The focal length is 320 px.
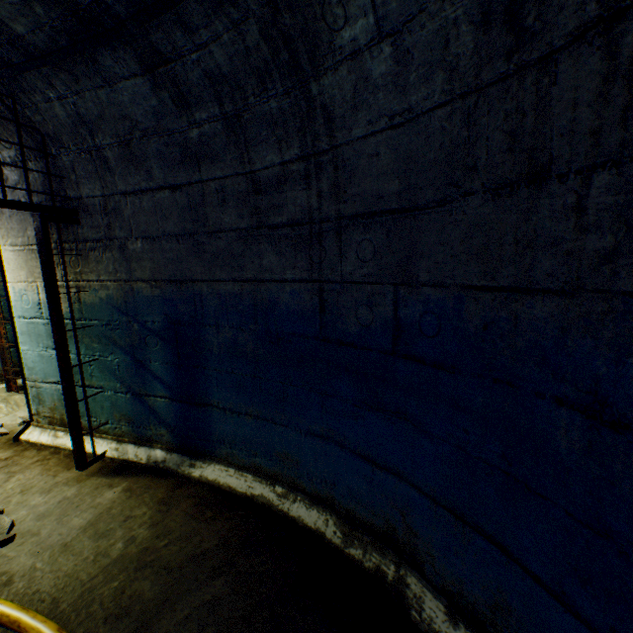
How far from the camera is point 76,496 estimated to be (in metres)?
2.41

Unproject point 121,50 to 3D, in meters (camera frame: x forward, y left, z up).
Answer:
(1.80, 1.11, 1.51)

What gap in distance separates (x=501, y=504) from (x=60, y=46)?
3214mm

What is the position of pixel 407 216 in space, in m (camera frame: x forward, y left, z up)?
(1.38, -0.40, 0.44)

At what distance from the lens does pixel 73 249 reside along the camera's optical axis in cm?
269

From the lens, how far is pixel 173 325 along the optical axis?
249cm

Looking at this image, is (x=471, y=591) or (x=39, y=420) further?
(x=39, y=420)

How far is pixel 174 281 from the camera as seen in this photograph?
241 cm

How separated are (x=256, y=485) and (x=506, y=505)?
172 centimetres

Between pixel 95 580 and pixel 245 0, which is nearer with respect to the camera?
pixel 245 0

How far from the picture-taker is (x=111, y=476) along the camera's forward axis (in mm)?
2631

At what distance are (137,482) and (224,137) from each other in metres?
2.65

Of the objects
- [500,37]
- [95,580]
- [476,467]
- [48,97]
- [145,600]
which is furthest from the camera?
[48,97]

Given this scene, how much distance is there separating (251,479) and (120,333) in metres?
1.63

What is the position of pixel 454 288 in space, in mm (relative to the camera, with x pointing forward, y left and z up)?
(1241, -541, 111)

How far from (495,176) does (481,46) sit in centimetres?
41

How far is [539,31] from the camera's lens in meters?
0.90

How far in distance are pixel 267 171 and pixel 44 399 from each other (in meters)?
3.19

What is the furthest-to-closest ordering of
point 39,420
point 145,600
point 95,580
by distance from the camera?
point 39,420
point 95,580
point 145,600

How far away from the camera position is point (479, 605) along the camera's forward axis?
4.33ft

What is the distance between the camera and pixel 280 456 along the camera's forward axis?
2.23 m

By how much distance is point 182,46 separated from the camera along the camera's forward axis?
1.70 meters

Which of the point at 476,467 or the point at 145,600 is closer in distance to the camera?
the point at 476,467
